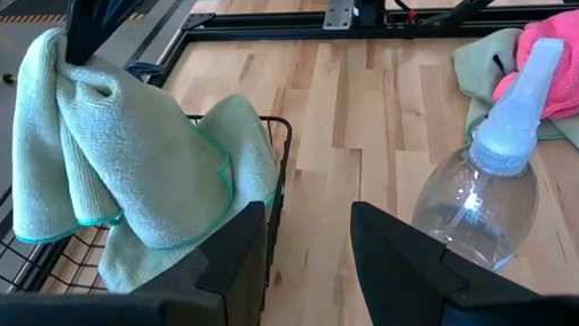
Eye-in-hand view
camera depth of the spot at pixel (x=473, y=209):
25.6 centimetres.
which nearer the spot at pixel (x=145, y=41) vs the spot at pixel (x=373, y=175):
The spot at pixel (x=373, y=175).
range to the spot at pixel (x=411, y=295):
7.0 centimetres.
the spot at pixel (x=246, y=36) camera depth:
73.7 centimetres.
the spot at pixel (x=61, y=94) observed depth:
25.9 centimetres.
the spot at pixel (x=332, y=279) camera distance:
41.0 centimetres.
